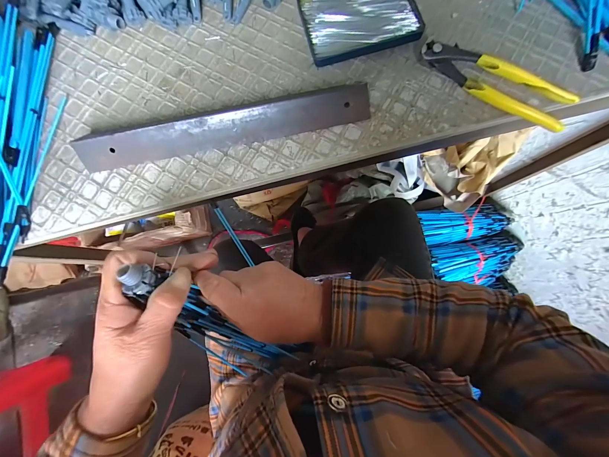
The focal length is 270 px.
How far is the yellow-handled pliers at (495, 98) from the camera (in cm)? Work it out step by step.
Edges: (422, 57), (564, 127)
Actual size across the view ≈ 17.2 cm
Apparent size = √((564 − 422)² + (127 − 57)²) = 158 px
Depth = focal length × actual size ÷ apparent size = 270 × 17.2 ÷ 158 = 29.4 cm
